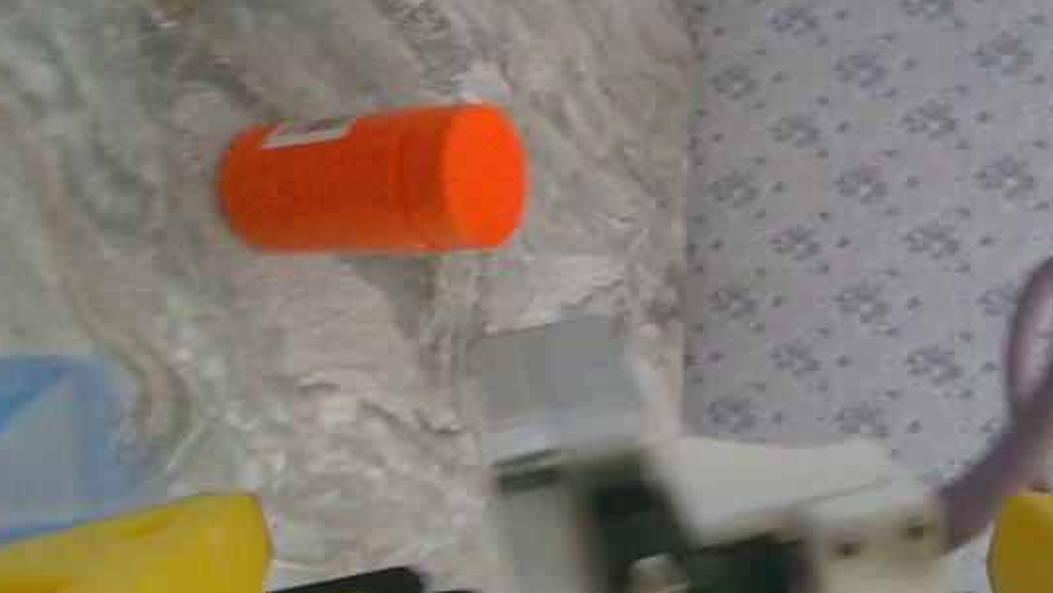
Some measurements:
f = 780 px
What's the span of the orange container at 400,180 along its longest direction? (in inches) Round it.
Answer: 5 inches
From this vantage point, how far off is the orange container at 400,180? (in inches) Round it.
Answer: 10 inches
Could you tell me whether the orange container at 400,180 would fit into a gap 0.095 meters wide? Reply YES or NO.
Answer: YES
